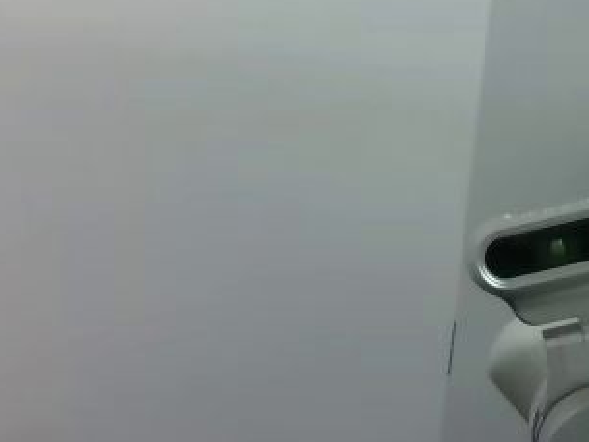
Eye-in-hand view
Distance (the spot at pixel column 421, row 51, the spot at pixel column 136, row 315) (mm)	297
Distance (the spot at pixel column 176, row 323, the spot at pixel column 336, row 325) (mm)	121
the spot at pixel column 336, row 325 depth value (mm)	901
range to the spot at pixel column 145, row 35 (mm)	898
